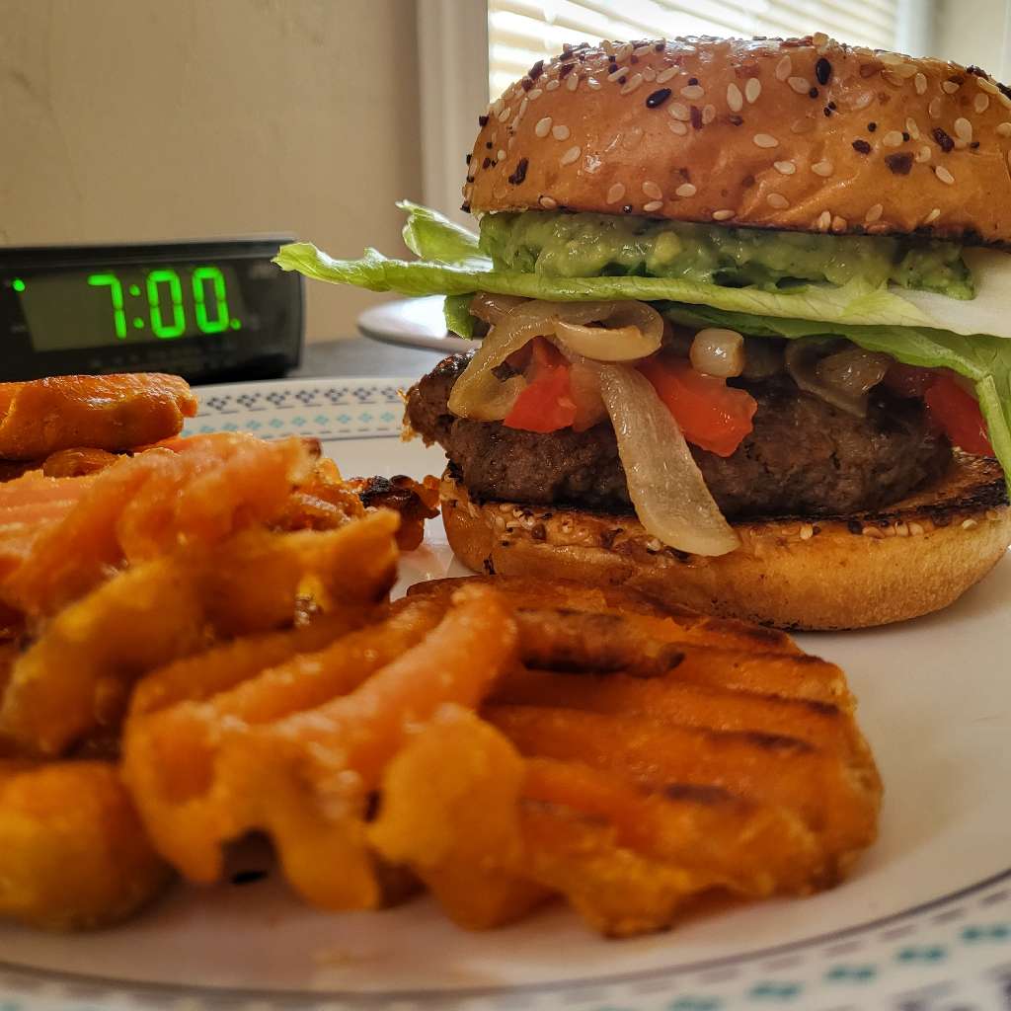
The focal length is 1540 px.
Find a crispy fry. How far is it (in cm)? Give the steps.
Location: (309, 746)
Edge pixels: (155, 843), (509, 619)
Apparent size = sqrt((509 - 155)**2 + (843 - 619)**2) = 419 px
True size ~ 4.6 cm
Distance = focal length * true size / apparent size = 1540 * 4.6 / 419 = 16.9 cm
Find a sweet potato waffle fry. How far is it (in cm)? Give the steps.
Location: (634, 768)
Edge pixels: (383, 789), (869, 752)
Apparent size = sqrt((869 - 383)**2 + (789 - 752)**2) = 487 px
True size ~ 5.7 cm
Distance = focal length * true size / apparent size = 1540 * 5.7 / 487 = 18.0 cm
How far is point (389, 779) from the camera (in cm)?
16.6
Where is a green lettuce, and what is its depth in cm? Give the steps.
Location: (476, 274)
Edge pixels: (279, 254), (926, 320)
Apparent size = sqrt((926 - 279)**2 + (320 - 254)**2) = 650 px
True size ~ 11.5 cm
Distance = focal length * true size / apparent size = 1540 * 11.5 / 650 = 27.2 cm
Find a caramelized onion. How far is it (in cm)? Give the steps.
Location: (661, 468)
Edge pixels: (608, 365), (706, 553)
Apparent size = sqrt((706 - 608)**2 + (553 - 365)**2) = 212 px
True size ~ 3.5 cm
Distance = focal length * true size / apparent size = 1540 * 3.5 / 212 = 25.4 cm
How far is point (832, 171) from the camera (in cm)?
24.6
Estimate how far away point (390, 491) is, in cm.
28.0
